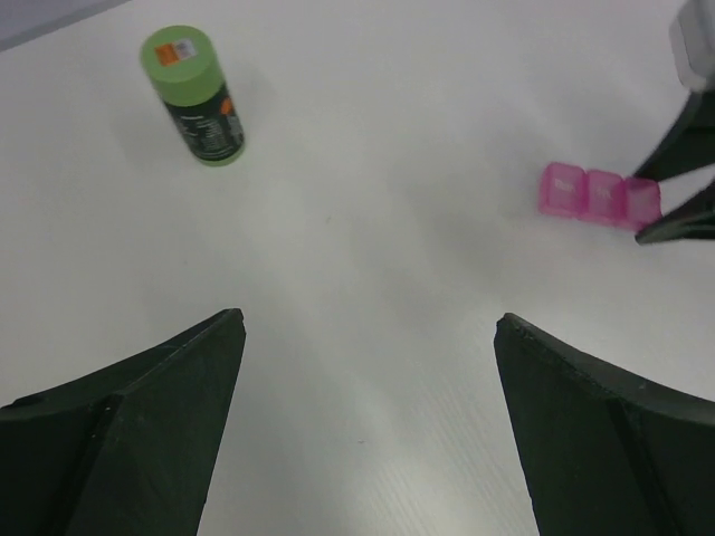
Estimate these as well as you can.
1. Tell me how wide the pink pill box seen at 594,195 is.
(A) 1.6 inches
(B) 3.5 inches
(A) 1.6 inches
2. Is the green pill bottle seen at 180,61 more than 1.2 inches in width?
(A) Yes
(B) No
(A) Yes
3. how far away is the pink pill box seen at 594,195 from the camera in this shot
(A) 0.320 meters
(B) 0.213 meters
(A) 0.320 meters
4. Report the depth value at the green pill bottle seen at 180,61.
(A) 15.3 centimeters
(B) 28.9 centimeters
(B) 28.9 centimeters
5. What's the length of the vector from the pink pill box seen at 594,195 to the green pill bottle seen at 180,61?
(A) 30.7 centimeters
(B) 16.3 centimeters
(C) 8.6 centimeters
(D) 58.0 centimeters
(A) 30.7 centimeters
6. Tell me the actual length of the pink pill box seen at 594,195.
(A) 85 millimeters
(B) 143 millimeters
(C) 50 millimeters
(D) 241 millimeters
(A) 85 millimeters
